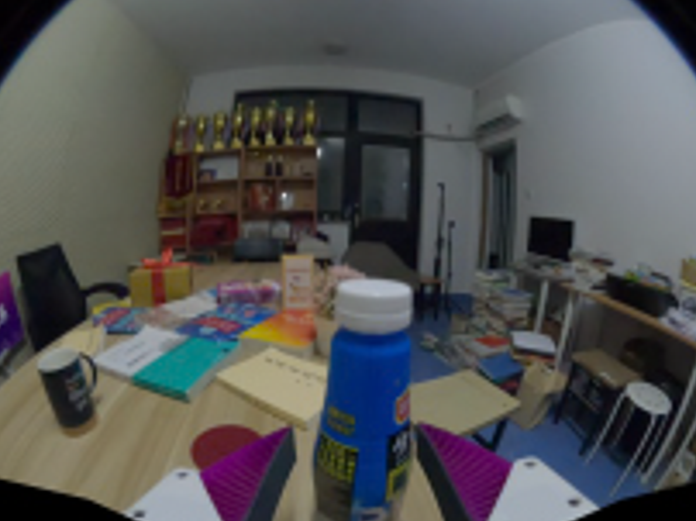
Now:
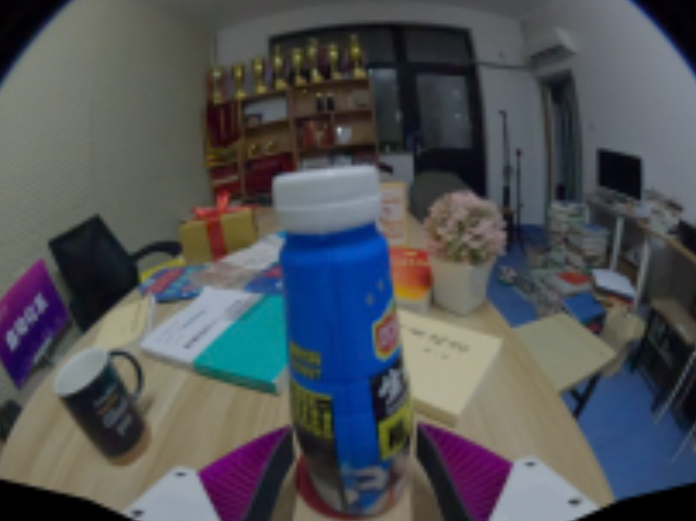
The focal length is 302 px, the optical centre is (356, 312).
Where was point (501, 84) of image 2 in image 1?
[444, 156]
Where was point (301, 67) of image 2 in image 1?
[258, 128]
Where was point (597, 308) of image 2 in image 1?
[515, 367]
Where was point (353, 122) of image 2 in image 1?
[296, 189]
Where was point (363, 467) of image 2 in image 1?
moved
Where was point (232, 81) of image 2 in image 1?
[194, 133]
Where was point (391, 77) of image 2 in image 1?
[339, 146]
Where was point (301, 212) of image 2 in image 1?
moved
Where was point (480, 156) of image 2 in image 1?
[414, 228]
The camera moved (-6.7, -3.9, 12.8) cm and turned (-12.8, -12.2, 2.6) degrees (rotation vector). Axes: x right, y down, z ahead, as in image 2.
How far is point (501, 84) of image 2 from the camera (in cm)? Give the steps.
Match in image 1: (444, 156)
Lens distortion: too large to triangulate
Estimated depth: about 243.6 cm
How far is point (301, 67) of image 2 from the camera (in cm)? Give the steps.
Match in image 1: (258, 128)
Lens distortion: too large to triangulate
Estimated depth: about 229.8 cm
